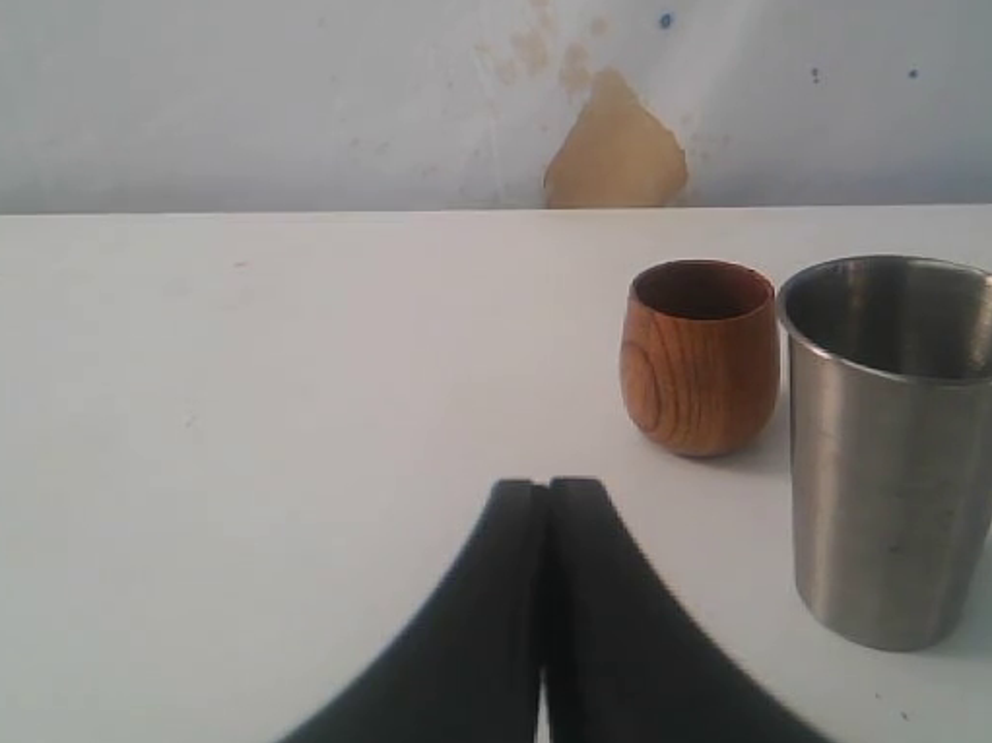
If we only count the gripper's forward direction, how far is the brown cup near (699, 348) from the fingertips?
1: 0.15 meters
2: 0.27 meters
Answer: 2
How much left-right adjustment before the fingers are lined up with the brown cup near (699, 348)?
1: 0.07 meters right
2: 0.07 meters left
Answer: 1
